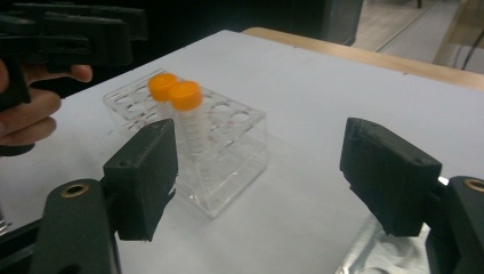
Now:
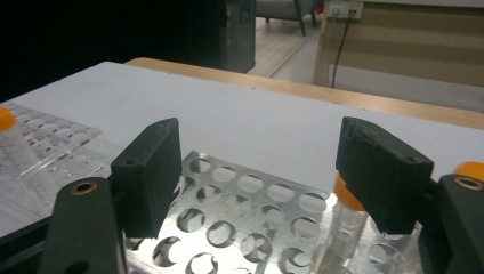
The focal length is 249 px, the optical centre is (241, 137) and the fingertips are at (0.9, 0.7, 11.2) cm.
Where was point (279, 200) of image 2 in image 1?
out of view
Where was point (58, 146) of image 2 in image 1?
[223, 128]
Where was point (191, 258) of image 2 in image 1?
out of view
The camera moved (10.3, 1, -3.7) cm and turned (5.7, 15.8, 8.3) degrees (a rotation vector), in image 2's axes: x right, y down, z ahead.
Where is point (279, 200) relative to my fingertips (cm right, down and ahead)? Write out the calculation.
Same point in image 1: out of view, so can't triangulate
Depth ≈ 17.4 cm
Right of the camera = (x - centre x) * depth / focal length = (279 - 241) * 17.4 / 249 = 2.7 cm
Down from the camera = (y - centre y) * depth / focal length = (200 - 137) * 17.4 / 249 = 4.4 cm
From the fingertips = (right, down, depth) - fingertips = (2.7, 4.4, 17.4) - (0.9, 0.7, 11.2) = (1.8, 3.7, 6.2) cm
If I closed now, would that point be between the fingertips? no
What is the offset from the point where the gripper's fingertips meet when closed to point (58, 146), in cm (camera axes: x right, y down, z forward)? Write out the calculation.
Same point in image 1: (223, 128)
Lens distortion: small
Without the rotation = (223, 128) rotated by (-5.7, -15.8, -8.3) degrees = (151, 161)
Shift in x = 151 - 58 = 93 px
Pixels from centre = 151 - 241 = -90 px
Depth = (focal length * move right - pixels from centre * move ahead) / shift = (249 * 10.3 - (-90) * (-3.7)) / 93 = (2564.7 - 333) / 93 = 2231.7 / 93 = 24.0 cm
Right of the camera ≈ -17.8 cm
Down from the camera ≈ 0.9 cm
From the fingertips = (right, down, depth) - fingertips = (-17.8, 0.9, 24.0) - (0.9, 0.7, 11.2) = (-18.7, 0.2, 12.8) cm
If I closed now, would that point be between the fingertips? no
